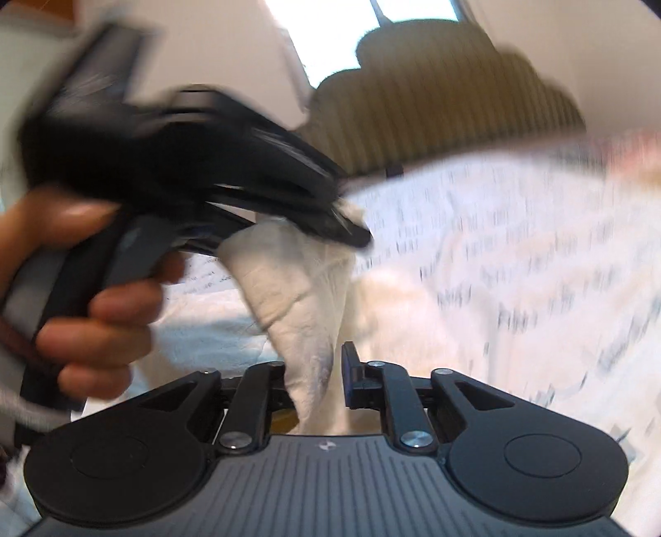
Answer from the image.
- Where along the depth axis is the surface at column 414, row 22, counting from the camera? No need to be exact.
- Close to 4 feet.
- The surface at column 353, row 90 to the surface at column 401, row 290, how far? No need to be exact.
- Somewhere around 4 feet.
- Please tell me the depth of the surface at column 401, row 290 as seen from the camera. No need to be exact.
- About 1 foot from the camera.
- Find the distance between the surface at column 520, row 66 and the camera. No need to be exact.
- Its depth is about 4 feet.
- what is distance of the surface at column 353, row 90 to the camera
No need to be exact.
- Estimated at 4 feet.
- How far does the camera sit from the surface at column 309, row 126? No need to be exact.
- 4 feet.
